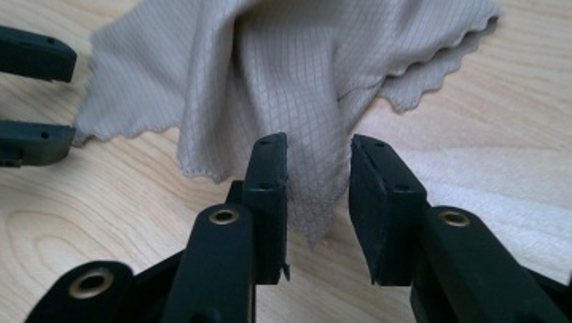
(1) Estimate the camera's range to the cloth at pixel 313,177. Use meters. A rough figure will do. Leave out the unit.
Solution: 0.11
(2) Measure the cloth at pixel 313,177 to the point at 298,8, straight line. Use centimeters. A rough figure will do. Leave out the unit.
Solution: 7
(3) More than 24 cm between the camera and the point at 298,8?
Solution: No
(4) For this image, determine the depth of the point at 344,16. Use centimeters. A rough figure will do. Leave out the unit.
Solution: 15
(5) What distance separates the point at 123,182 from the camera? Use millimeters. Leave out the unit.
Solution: 154
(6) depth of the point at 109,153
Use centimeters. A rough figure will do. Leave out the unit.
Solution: 16
